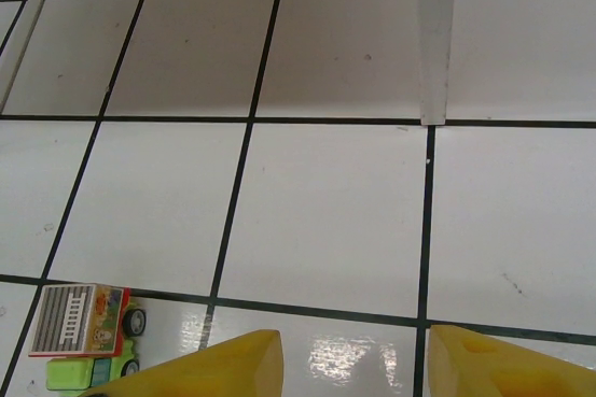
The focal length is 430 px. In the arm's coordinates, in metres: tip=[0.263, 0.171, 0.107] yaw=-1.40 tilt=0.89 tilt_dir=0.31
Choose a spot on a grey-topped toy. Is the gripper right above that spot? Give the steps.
Grey-topped toy: pixel (84, 332)
Spot straight below the gripper: (393, 363)
Offset right in the picture ≈ -0.122 m
Offset up in the picture ≈ 0.013 m
Picture right, in the arm's axes = (cos(yaw), sin(yaw)) = (cos(-1.40), sin(-1.40)) = (0.170, -0.985)
Picture up, in the arm's axes = (-sin(yaw), cos(yaw)) = (0.985, 0.170)
Move = offset right × picture right + offset up × picture up = -0.122 × (0.170, -0.985) + 0.013 × (0.985, 0.170) = (-0.008, 0.122) m
New position = tip + move = (0.263, 0.171) + (-0.008, 0.122) = (0.255, 0.293) m
Length of the move = √((-0.008)² + 0.122²) = 0.122 m
Lined up (within 0.02 m)? 0.122 ≥ 0.02, so no
